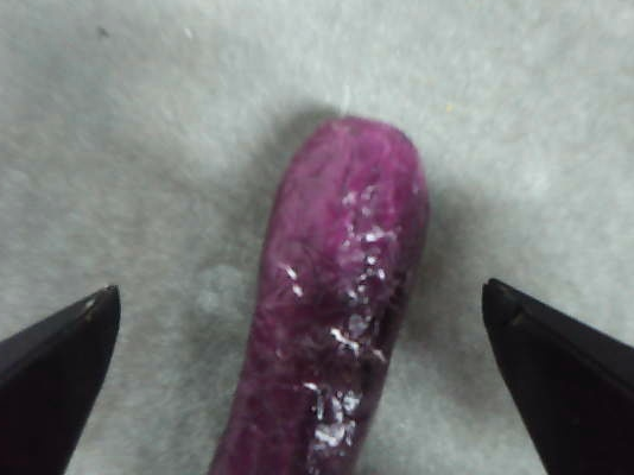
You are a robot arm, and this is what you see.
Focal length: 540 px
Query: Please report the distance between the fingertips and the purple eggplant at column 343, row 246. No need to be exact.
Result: About 2cm
